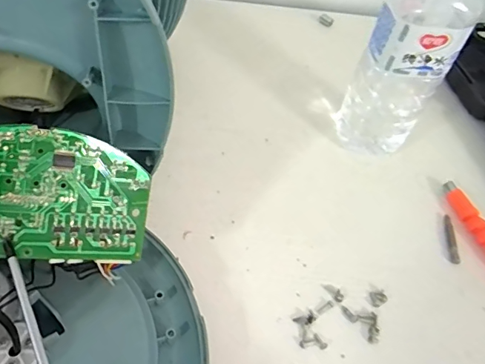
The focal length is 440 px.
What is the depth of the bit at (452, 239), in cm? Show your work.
Opposite edges: (445, 214), (455, 264)
True size ≈ 4.5 cm
Size in the image = √((455 - 445)² + (264 - 214)²) = 51 px
Distance = focal length × true size / size in the image = 440 × 4.5 / 51 = 38.8 cm
